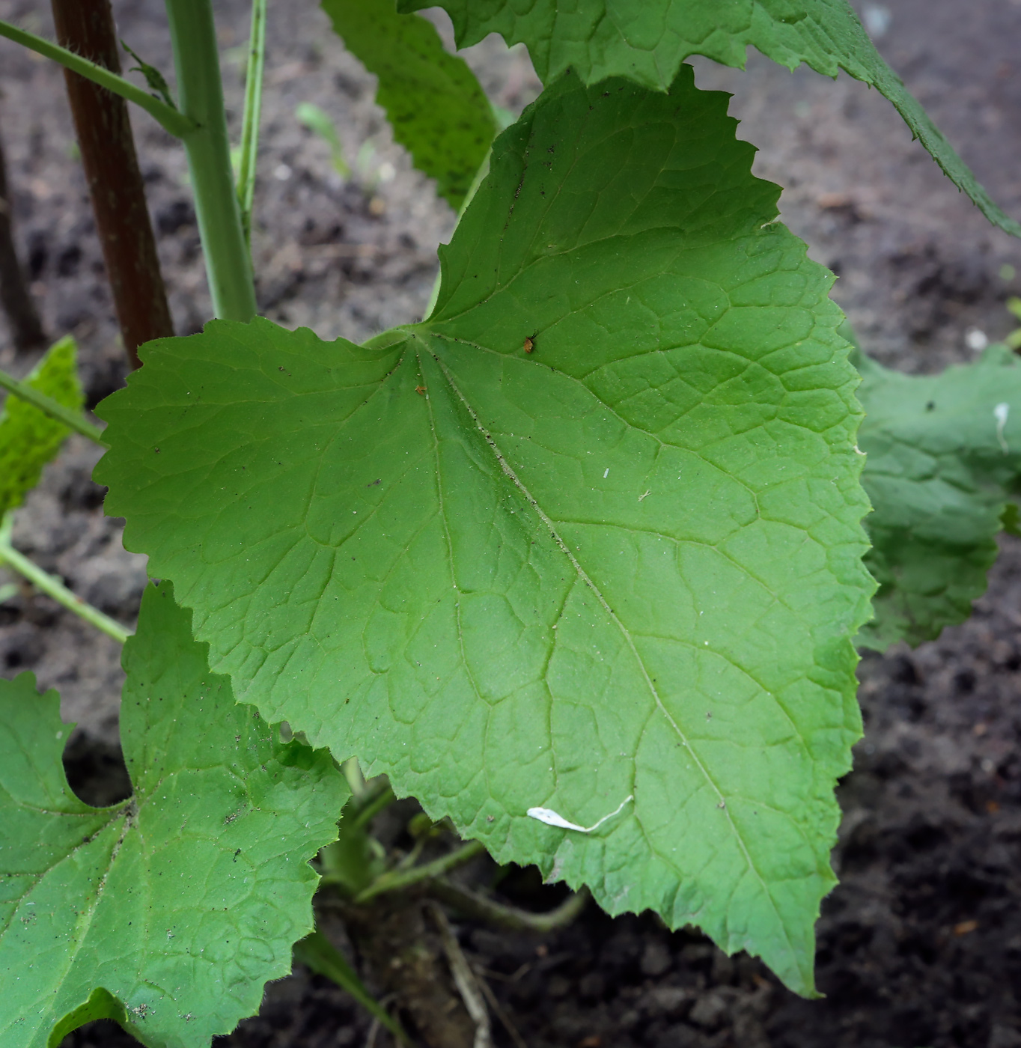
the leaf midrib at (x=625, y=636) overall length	5.8 in
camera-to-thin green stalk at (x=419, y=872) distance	16.2 in
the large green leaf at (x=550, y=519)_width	6.7 in
